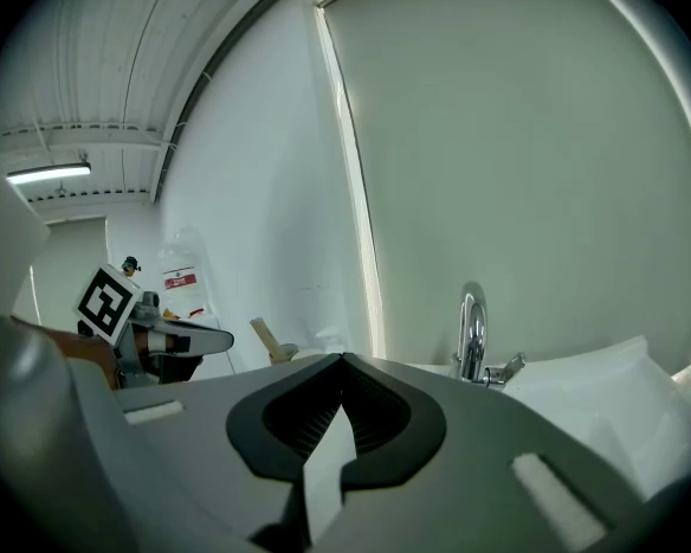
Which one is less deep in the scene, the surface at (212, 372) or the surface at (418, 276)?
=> The surface at (418, 276) is in front.
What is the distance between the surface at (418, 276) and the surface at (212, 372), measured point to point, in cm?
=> Straight line: 122.7 centimetres.
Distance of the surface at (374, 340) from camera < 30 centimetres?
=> no
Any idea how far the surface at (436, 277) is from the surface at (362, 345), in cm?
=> I'd say 28.1 centimetres.
